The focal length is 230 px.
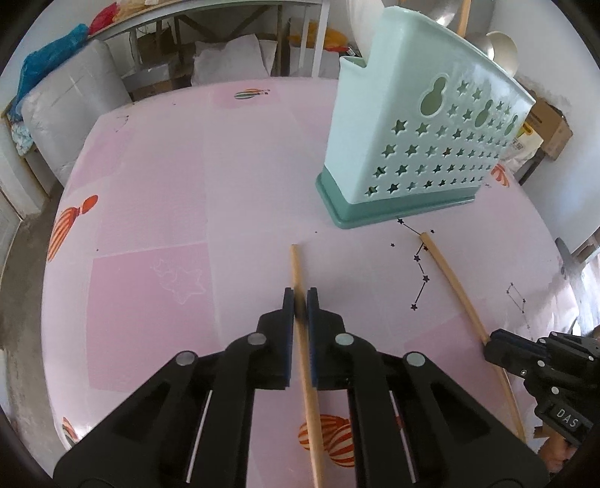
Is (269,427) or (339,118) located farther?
(339,118)

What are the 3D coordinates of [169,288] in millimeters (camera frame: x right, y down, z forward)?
(-83, 31, 126)

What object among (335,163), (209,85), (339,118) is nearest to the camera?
(339,118)

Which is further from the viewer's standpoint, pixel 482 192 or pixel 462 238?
pixel 482 192

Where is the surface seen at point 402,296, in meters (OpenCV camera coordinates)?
(0.068, 0.038, 0.141)

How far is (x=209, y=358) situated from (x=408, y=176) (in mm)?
155

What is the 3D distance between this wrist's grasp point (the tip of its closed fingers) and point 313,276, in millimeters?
19

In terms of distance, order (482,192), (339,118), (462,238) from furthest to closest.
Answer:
1. (482,192)
2. (462,238)
3. (339,118)

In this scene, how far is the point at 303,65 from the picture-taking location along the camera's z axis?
47.89 inches

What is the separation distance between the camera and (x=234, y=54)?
0.994m

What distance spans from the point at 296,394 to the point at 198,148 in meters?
0.225

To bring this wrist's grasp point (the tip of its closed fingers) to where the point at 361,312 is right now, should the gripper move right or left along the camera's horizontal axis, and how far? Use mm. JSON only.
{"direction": "right", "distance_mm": 37}

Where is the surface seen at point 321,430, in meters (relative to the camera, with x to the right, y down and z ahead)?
(0.011, 0.101, 0.090)

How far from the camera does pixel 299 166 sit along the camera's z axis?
0.654 feet

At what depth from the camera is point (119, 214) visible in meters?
0.150

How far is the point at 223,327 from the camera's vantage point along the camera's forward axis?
0.119m

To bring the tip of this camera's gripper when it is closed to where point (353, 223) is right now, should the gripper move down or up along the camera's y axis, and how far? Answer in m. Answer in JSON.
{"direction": "up", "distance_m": 0.046}

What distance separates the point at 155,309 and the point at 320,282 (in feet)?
0.349

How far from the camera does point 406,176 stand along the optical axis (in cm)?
14.2

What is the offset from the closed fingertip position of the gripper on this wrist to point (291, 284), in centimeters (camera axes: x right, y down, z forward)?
(-0.6, -0.7, 0.8)

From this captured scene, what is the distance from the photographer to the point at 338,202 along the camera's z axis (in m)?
0.163

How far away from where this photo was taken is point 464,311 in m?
0.137

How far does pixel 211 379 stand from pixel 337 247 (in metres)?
0.116

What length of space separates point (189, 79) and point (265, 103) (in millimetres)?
1110

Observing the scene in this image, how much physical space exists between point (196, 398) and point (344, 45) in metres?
2.163

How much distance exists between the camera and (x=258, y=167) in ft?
0.636

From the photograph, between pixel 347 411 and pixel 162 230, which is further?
pixel 162 230
